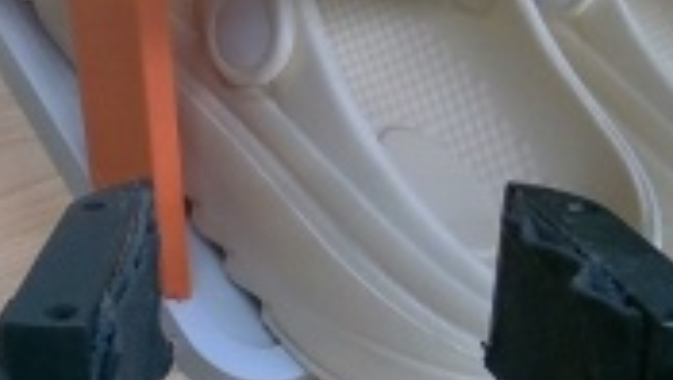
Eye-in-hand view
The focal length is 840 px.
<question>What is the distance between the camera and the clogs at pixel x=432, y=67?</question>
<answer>228 mm</answer>
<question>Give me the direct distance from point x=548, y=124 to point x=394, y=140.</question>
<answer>38 mm</answer>
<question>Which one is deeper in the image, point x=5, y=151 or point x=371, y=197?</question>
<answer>point x=5, y=151</answer>
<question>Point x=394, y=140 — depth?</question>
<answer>210 mm</answer>
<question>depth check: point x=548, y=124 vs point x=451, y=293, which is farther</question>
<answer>point x=548, y=124</answer>
